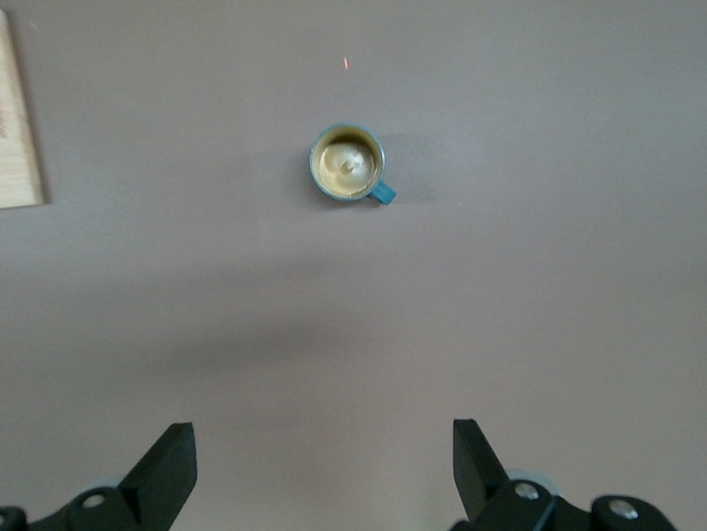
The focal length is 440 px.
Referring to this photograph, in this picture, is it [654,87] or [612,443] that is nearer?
[654,87]

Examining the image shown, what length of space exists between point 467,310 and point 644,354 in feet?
0.853

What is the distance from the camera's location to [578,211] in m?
0.580

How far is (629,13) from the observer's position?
21.43 inches

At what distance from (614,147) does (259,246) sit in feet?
1.591

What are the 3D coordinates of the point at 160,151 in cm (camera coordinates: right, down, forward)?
(-25.3, -15.0, 57.1)

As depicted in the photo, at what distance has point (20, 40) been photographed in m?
0.552

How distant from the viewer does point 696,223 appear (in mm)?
582

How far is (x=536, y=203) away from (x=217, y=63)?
1.480ft

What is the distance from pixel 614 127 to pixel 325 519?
682 mm

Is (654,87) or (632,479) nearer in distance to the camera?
(654,87)

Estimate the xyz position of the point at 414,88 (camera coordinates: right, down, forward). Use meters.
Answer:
(0.078, -0.225, 0.559)

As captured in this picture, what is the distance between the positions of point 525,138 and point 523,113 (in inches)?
1.24

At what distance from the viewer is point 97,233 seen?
588 mm

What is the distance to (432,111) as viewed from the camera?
563 millimetres

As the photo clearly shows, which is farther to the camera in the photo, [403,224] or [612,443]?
[612,443]

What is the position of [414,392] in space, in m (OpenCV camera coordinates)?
(0.086, 0.180, 0.619)

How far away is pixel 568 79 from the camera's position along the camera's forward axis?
0.556m

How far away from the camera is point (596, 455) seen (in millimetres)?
631

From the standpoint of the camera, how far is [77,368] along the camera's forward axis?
616 millimetres

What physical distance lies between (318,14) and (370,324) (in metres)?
0.405
